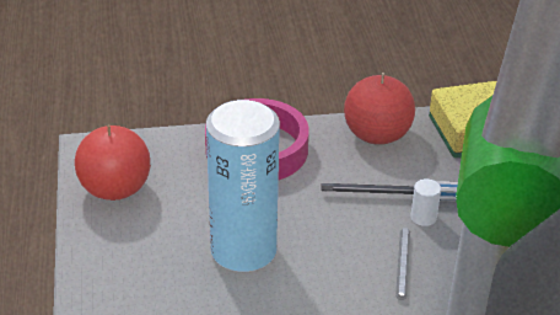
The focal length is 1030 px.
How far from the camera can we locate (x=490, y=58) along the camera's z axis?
92.42 inches

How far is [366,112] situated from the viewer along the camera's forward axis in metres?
0.903

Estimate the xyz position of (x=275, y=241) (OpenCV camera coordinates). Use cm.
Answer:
(-0.3, 6.6, 81.0)

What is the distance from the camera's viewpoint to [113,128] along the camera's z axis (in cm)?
85.7

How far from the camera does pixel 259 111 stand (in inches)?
29.54

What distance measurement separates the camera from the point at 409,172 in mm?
909

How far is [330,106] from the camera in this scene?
7.208ft

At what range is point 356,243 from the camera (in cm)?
83.9

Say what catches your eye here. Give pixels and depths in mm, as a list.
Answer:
- cylinder [425, 202]: 839 mm

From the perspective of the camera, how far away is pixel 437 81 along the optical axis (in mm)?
2273
